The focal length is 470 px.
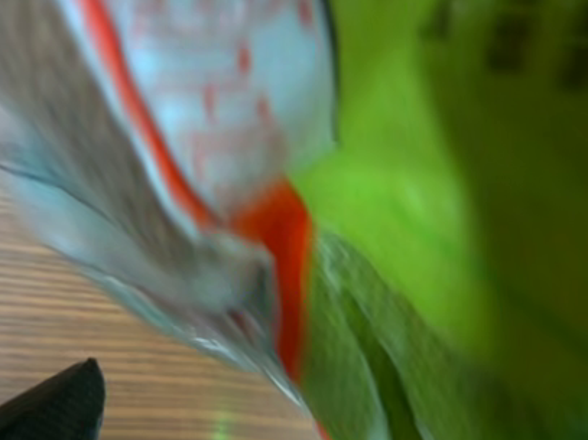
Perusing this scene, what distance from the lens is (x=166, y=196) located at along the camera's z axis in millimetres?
117

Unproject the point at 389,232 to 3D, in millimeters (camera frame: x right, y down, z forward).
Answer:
(23, 3, 113)

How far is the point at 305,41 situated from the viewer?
9.2cm

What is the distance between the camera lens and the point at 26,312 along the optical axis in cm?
16.0

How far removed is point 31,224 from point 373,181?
0.096 m

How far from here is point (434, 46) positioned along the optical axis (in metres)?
0.092

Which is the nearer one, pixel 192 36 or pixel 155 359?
pixel 192 36

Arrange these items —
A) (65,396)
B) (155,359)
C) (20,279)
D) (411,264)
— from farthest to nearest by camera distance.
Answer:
(155,359), (20,279), (411,264), (65,396)

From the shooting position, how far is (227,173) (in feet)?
0.365

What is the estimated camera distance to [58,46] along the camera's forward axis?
93 millimetres

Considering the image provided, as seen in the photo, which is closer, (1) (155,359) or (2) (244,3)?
(2) (244,3)

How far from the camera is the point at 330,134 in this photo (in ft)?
0.347

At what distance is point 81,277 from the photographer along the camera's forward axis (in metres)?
0.149

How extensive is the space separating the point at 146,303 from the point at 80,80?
8.1 cm

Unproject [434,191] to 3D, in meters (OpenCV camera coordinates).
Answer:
(0.033, -0.007, 0.108)

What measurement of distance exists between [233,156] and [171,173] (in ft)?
0.052

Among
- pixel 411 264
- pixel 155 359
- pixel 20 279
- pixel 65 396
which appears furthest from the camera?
pixel 155 359

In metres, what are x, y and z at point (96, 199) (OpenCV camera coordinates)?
(-0.051, -0.005, 0.122)

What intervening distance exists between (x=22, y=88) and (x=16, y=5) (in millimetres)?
19

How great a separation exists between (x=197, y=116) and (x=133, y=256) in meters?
0.052

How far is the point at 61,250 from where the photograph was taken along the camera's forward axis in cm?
14.0

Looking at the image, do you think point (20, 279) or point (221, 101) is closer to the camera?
point (221, 101)

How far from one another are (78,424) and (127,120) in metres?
0.062
